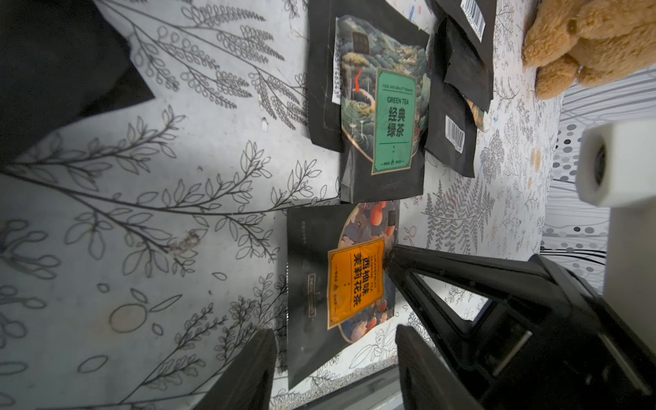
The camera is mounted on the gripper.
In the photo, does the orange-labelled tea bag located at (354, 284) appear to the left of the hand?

no

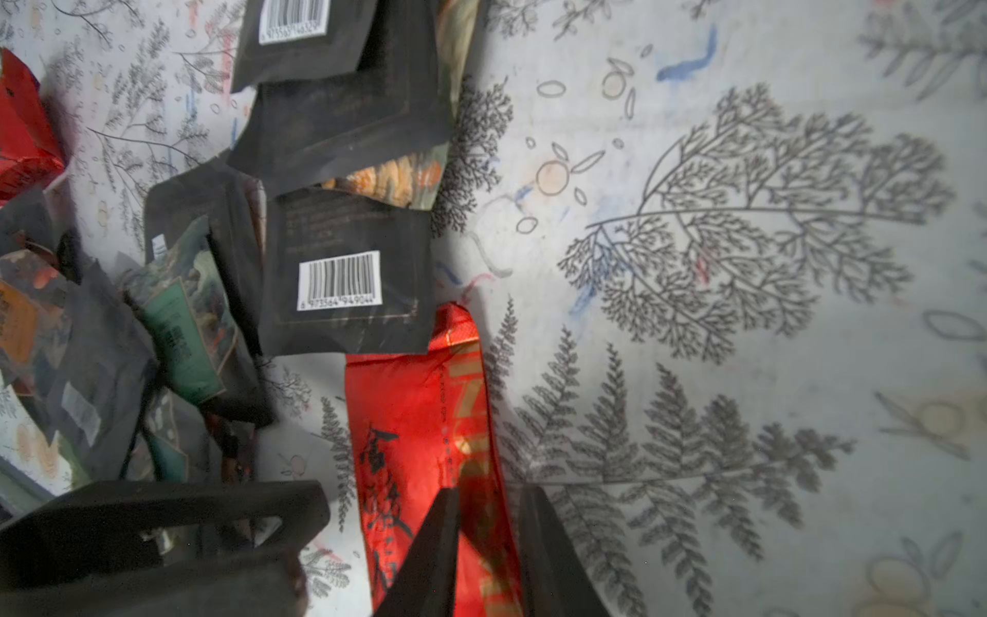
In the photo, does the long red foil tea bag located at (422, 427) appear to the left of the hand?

yes

